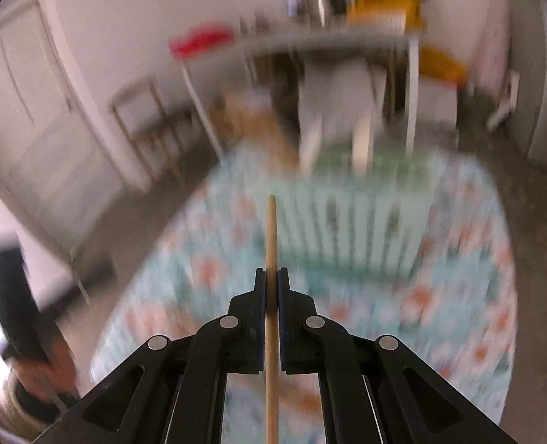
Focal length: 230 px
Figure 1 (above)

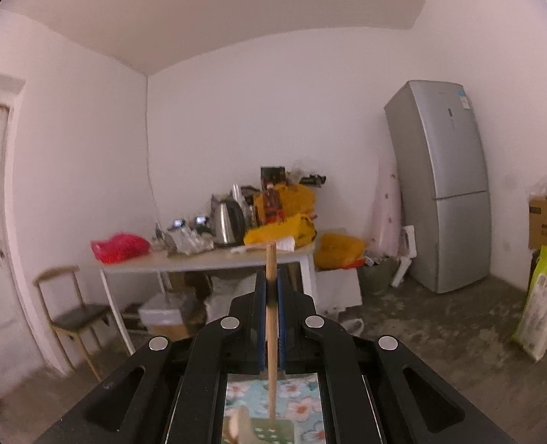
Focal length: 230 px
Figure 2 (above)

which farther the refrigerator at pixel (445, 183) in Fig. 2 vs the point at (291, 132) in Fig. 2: The point at (291, 132) in Fig. 2.
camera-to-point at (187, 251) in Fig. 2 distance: 38.1in.
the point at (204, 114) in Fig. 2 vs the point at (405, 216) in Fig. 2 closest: The point at (405, 216) in Fig. 2.
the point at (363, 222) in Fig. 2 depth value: 79.9in.
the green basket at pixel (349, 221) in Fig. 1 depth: 8.6in.
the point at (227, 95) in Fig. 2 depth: 82.2in.
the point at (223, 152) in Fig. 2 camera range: 83.5in.
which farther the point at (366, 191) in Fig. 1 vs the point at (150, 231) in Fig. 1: The point at (150, 231) in Fig. 1.
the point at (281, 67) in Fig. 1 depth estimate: 61.0in.
